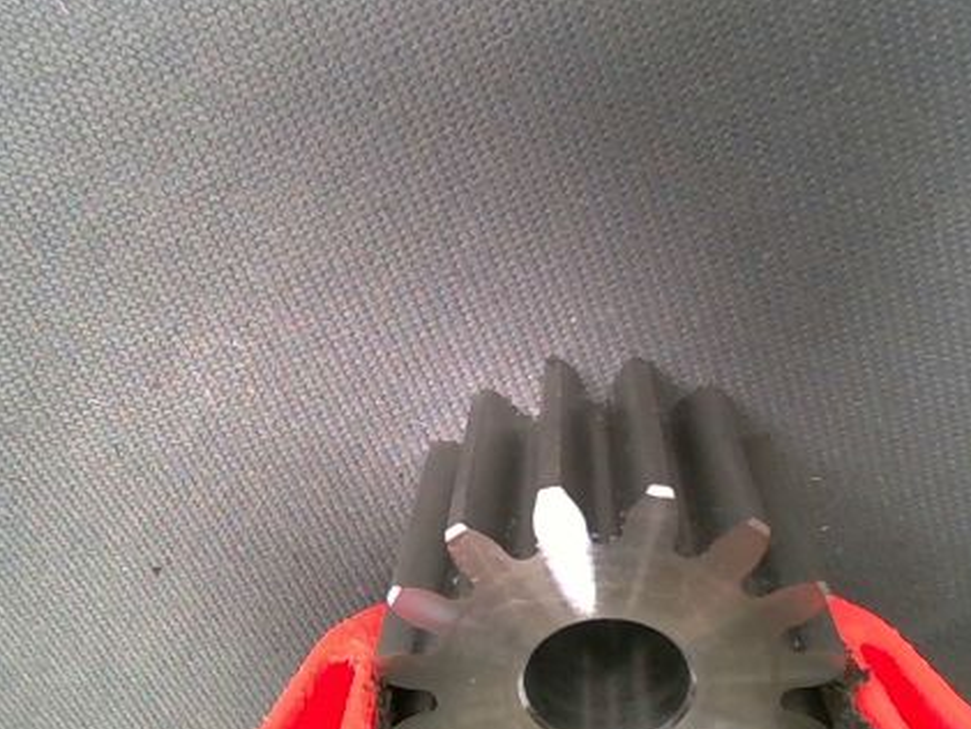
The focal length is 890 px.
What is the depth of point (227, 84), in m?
0.081
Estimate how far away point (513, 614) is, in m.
0.075
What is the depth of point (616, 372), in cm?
9.2
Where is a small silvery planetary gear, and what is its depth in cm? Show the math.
Location: (607, 672)
Opposite edges: (424, 692), (767, 526)
Size in the image = √((767 − 424)² + (692 − 526)²) = 381 px
Physical size ≈ 3.4 cm
Depth = focal length × physical size / size in the image = 890 × 3.4 / 381 = 7.9 cm
